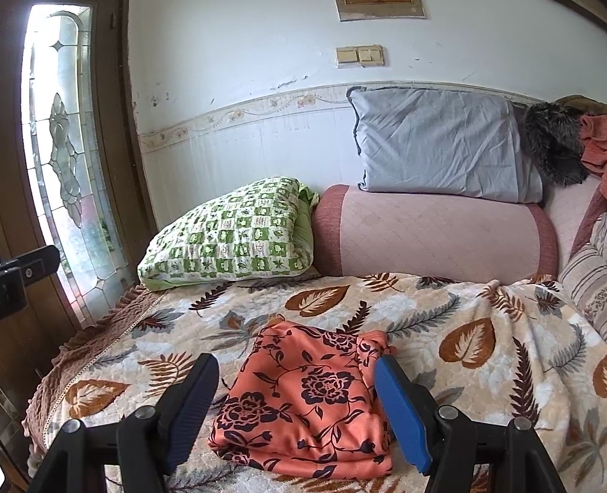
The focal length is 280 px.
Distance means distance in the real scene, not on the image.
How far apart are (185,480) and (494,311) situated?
68.7 cm

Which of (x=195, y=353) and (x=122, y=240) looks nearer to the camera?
(x=195, y=353)

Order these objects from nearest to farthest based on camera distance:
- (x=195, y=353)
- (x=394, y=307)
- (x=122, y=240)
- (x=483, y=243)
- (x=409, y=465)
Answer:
1. (x=409, y=465)
2. (x=195, y=353)
3. (x=394, y=307)
4. (x=483, y=243)
5. (x=122, y=240)

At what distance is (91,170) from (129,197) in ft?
0.83

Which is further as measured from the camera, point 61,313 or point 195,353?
point 61,313

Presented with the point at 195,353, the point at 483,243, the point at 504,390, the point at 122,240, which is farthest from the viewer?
the point at 122,240

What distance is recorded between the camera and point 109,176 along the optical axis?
98.3 cm

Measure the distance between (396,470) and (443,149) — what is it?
0.84 metres

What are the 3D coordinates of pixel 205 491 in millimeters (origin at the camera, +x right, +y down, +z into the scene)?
(-122, 303, 226)

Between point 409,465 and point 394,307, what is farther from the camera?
point 394,307

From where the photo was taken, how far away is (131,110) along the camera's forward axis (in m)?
1.04

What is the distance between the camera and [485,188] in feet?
2.38

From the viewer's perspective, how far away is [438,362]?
426 mm

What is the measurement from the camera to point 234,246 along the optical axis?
716 mm

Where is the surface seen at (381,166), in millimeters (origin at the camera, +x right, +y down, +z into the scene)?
(247, -260, 832)

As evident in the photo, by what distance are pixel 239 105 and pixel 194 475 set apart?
3.920 ft

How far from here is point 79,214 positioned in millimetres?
849

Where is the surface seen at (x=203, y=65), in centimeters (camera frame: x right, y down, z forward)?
(-43.5, -83.9, 99.3)

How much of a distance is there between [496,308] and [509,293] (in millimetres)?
110

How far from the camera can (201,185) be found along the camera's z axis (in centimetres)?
120.0

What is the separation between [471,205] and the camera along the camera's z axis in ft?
2.39

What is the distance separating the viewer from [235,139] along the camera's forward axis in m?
1.09

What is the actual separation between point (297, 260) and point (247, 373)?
38.5 centimetres
